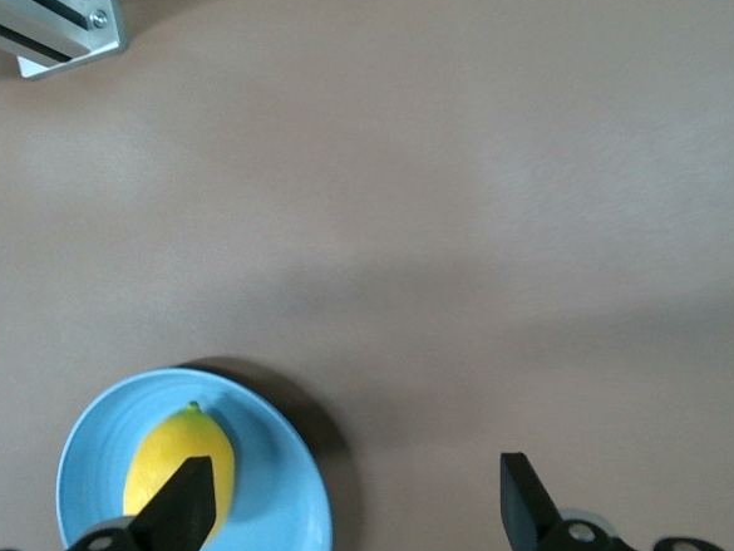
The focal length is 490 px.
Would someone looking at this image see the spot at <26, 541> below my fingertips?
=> Yes.
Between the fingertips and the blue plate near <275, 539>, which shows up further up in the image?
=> In the image, the fingertips appear further up.
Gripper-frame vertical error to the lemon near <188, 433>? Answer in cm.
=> For the arm to point straight at the lemon near <188, 433>, its up/down shift in the tool frame is 4.1 cm down.
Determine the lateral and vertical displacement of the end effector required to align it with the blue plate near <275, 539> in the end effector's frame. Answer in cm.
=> It's 6.2 cm left and 12.0 cm down in the gripper's frame.
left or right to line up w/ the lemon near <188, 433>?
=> Looks like left.
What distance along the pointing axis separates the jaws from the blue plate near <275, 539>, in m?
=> 0.133 m from the fingertips.
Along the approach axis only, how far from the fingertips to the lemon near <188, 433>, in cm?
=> 11.6 cm ahead.
